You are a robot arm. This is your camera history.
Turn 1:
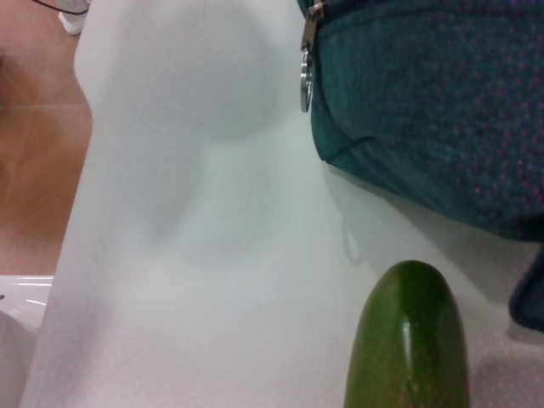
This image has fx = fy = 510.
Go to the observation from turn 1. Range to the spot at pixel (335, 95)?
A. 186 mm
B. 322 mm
A.
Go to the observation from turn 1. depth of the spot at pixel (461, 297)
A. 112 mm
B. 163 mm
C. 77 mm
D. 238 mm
D.
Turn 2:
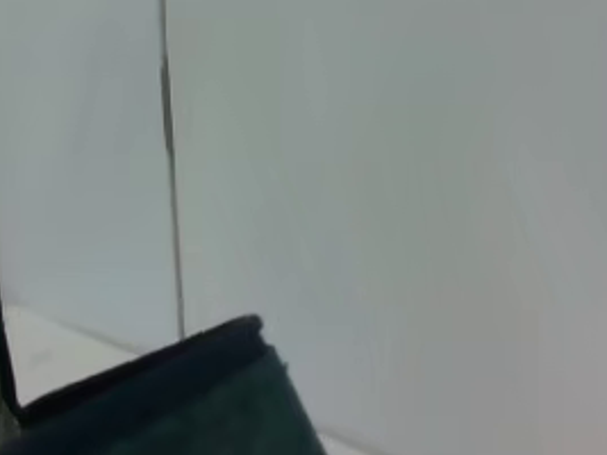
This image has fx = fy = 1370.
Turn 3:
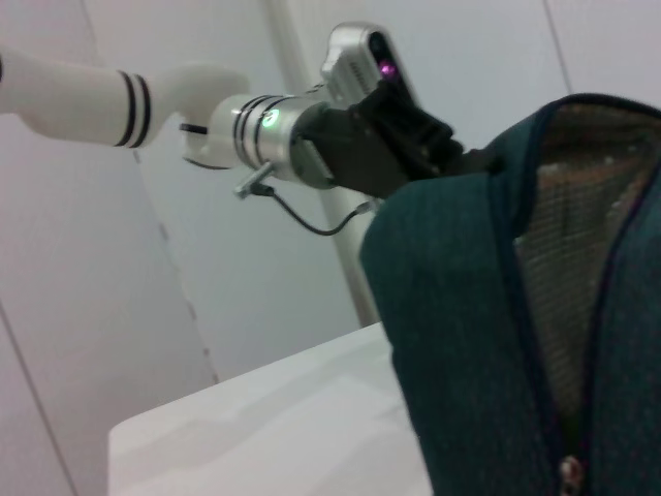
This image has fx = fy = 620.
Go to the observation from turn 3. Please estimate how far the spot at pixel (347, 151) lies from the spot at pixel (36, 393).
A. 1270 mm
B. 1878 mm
A.
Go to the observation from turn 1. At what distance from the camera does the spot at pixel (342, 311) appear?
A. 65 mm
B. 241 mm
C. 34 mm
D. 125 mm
B.
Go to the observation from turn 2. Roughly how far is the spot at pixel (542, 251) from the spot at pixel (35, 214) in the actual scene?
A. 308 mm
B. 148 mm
A.
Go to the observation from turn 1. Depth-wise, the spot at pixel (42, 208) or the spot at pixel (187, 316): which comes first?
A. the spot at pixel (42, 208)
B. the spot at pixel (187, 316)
B.
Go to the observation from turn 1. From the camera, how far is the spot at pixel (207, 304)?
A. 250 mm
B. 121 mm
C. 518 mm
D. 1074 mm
A.
